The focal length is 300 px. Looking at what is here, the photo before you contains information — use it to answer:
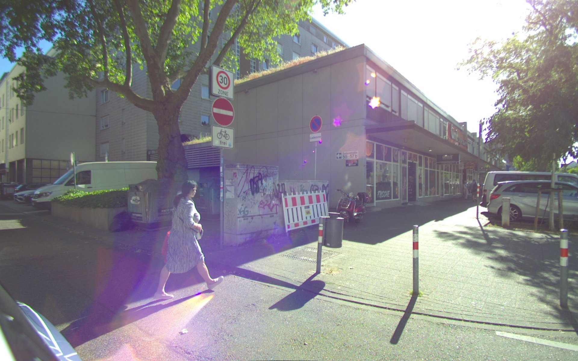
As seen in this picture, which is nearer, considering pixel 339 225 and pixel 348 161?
pixel 339 225

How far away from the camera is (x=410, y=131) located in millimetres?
12593

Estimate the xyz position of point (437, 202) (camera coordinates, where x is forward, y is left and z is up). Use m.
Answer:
(20.66, -10.51, -1.56)

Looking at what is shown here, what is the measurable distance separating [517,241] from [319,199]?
4973mm

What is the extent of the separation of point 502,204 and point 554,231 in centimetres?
258

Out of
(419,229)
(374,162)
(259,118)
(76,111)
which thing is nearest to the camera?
(419,229)

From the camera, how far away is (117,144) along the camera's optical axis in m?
29.6

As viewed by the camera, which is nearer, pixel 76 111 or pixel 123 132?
pixel 123 132

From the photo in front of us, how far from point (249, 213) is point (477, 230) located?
256 inches

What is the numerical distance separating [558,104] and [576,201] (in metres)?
3.68

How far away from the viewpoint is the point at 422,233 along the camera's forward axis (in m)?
8.11

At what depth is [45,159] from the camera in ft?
98.7

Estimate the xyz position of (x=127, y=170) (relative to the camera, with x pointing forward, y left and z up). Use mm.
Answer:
(17463, 9156, 517)

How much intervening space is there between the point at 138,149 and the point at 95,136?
10897 millimetres

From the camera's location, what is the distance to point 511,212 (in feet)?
32.6

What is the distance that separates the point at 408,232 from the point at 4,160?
4661 centimetres

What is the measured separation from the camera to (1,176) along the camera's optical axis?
1508 inches

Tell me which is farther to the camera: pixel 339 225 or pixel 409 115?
pixel 409 115

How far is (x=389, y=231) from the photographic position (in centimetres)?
836

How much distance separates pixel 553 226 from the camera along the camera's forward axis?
9.56 m

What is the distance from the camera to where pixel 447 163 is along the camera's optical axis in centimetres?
2149

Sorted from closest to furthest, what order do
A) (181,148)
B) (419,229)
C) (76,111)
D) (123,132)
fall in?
(419,229) → (181,148) → (123,132) → (76,111)

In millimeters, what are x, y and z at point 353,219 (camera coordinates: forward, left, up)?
(9138, -2104, -1187)
